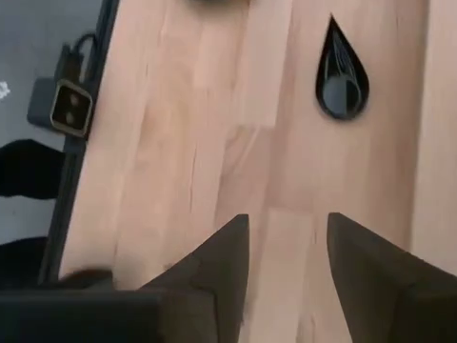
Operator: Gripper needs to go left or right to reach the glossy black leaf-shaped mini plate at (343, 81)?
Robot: right
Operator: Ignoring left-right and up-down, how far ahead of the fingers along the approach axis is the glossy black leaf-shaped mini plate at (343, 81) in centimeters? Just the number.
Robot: 21.2
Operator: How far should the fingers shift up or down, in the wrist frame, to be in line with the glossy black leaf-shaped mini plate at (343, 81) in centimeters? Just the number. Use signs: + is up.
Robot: 3.5
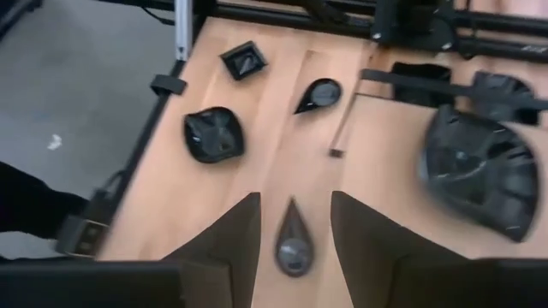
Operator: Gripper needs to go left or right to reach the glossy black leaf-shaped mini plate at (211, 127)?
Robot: left
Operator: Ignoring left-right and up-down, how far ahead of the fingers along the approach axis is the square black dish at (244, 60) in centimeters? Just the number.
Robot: 38.9
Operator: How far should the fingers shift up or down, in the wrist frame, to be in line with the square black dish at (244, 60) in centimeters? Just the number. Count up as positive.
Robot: 4.4
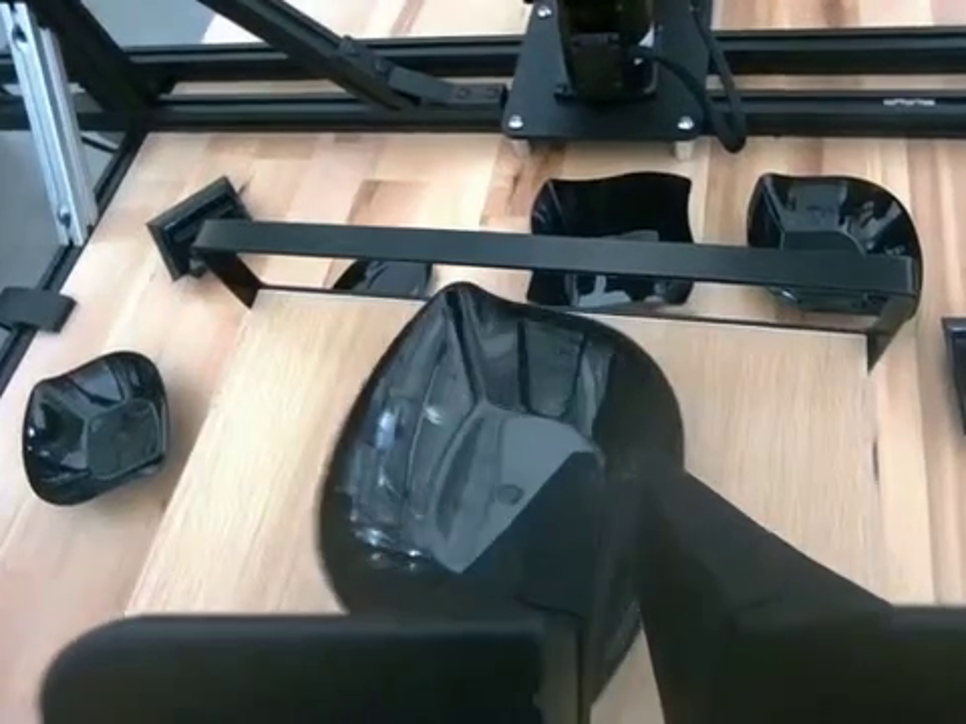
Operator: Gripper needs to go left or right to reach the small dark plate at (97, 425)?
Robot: left
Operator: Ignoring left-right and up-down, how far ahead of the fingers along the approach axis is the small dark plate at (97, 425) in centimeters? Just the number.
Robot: 22.8
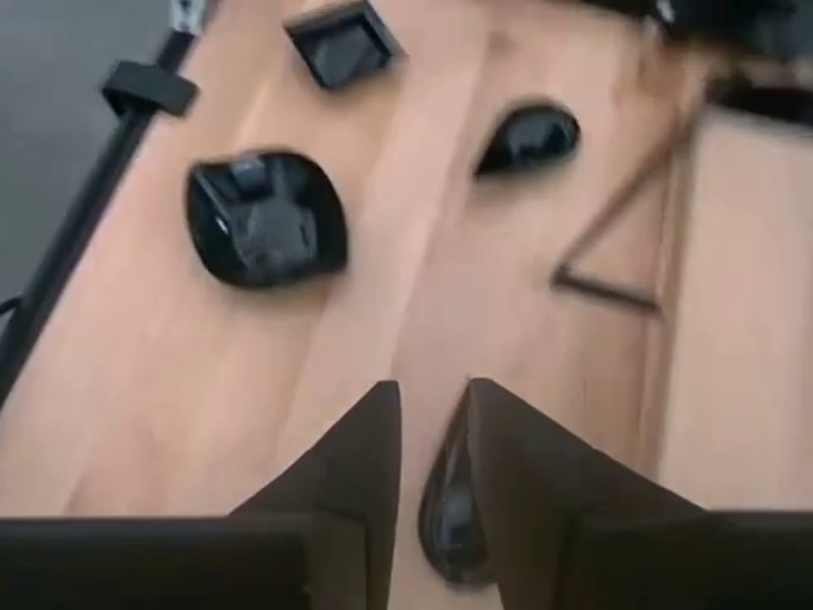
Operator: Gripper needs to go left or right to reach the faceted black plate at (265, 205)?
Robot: left
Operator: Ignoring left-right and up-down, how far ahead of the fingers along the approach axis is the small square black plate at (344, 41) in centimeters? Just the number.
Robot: 31.3
